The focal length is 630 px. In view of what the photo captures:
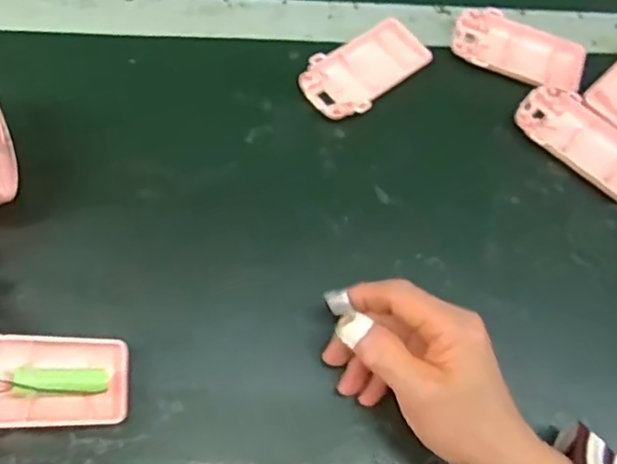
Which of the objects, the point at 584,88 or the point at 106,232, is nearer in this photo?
the point at 106,232

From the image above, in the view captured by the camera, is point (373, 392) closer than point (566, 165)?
Yes

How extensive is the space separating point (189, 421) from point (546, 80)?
347mm

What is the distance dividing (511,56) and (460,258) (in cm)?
16.8

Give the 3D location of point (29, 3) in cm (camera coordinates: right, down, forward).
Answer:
(-20.8, -16.9, 45.4)

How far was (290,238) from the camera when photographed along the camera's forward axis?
42.5 cm

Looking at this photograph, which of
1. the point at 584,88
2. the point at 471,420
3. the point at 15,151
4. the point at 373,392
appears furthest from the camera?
the point at 584,88

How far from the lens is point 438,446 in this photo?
0.32 metres

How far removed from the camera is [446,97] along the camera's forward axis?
0.46 m

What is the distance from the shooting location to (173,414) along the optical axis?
37.1cm

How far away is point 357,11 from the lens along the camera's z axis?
494 millimetres

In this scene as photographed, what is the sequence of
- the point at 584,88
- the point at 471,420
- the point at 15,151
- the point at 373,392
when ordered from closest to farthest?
the point at 471,420 → the point at 373,392 → the point at 15,151 → the point at 584,88

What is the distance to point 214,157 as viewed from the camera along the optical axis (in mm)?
438

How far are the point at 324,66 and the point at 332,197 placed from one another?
0.10m

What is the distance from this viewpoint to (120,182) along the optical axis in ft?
1.41

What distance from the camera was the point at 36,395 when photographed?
1.098ft

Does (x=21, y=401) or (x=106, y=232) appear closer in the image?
(x=21, y=401)

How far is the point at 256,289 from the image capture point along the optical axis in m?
0.42

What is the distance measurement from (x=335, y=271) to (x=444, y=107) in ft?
0.47

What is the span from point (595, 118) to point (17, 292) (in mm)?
413

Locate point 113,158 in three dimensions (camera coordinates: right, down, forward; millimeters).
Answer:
(-135, -51, 432)

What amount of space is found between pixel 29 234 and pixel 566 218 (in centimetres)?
35.7

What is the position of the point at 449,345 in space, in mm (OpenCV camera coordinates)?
(70, 56, 324)
